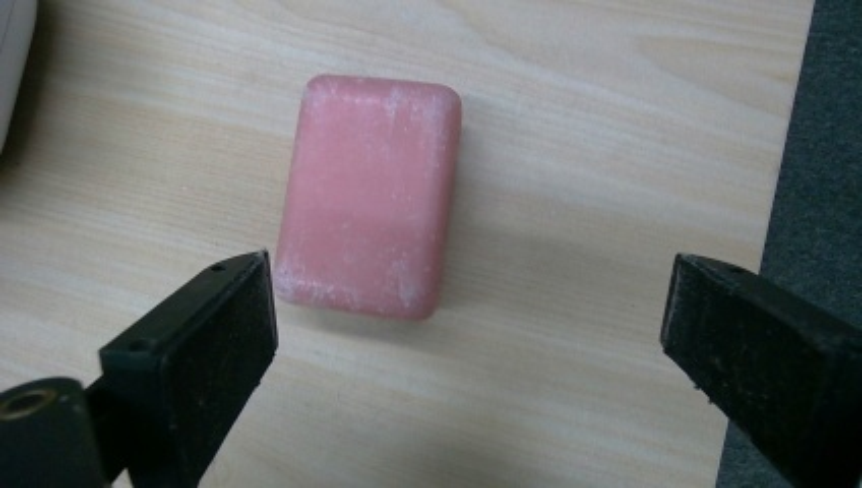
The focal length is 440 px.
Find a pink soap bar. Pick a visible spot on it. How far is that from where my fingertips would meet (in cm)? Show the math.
Where the fingertips would meet: pixel (465, 269), depth ~ 11.2 cm
Pink soap bar: pixel (371, 196), depth ~ 13.8 cm
Forward = object depth - fingertip depth = 13.8 - 11.2 = 2.6 cm
Right of the fingertips ~ -2.7 cm
Down from the fingertips ~ -2.1 cm
Distance = sqrt(forward**2 + right**2 + down**2) = sqrt(2.6**2 + (-2.7)**2 + (-2.1)**2) = 4.3 cm
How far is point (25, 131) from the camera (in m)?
0.184
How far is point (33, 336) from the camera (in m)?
0.177
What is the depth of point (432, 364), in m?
0.163
